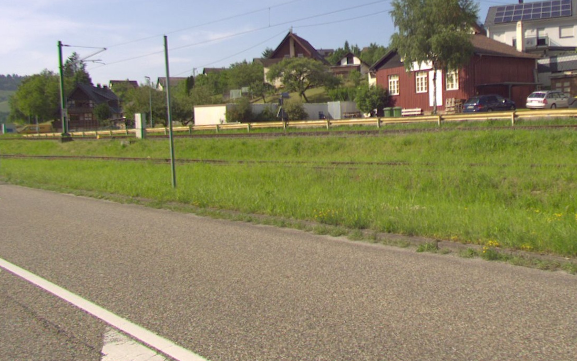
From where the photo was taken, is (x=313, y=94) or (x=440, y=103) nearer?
(x=440, y=103)

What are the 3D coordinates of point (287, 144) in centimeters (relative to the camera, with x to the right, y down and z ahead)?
(2, -154, 2337)

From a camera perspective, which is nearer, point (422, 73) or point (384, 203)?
point (384, 203)

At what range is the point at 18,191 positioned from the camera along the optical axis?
1818 cm

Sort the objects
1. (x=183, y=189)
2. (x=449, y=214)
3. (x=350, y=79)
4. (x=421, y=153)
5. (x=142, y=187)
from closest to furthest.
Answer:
1. (x=449, y=214)
2. (x=183, y=189)
3. (x=142, y=187)
4. (x=421, y=153)
5. (x=350, y=79)

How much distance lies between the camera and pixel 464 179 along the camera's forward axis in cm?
1002

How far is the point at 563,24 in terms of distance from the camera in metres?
51.2

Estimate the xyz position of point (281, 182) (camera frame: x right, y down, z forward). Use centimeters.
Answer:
(-13, 5, 1305)

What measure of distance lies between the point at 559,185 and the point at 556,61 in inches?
1673

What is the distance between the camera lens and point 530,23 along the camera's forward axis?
171 feet

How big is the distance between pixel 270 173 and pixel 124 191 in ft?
12.3

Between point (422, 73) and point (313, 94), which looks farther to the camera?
point (313, 94)

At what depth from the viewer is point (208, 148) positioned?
2716cm

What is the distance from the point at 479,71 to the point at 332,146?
24798mm

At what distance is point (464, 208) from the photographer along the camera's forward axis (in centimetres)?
876

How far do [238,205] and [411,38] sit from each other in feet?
105

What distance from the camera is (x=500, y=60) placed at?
4190cm

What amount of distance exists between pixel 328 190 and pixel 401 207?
9.41 ft

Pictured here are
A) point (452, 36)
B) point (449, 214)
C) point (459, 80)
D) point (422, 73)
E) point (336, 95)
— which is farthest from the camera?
point (336, 95)

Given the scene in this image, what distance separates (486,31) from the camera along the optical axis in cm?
5523

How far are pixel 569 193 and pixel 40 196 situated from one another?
14196 millimetres

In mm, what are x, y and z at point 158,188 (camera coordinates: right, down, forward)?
(-3231, 162, 13836)

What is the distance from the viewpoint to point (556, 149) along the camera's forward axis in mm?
13450
